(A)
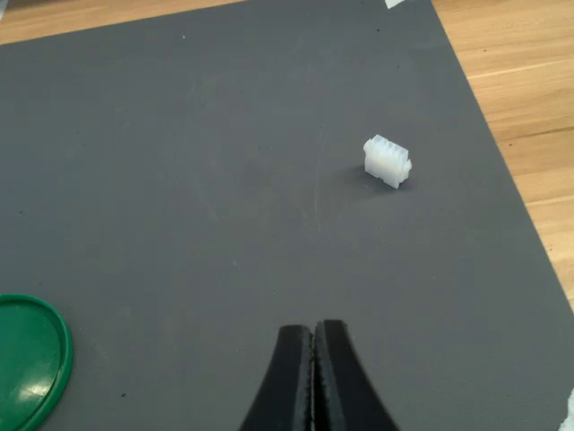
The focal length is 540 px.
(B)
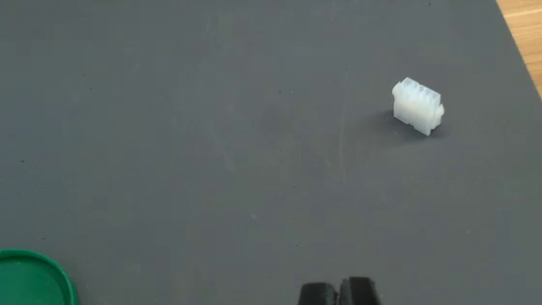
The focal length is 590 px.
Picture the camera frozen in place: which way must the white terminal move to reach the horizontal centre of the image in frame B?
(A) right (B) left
(B) left
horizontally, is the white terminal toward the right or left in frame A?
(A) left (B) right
(B) right
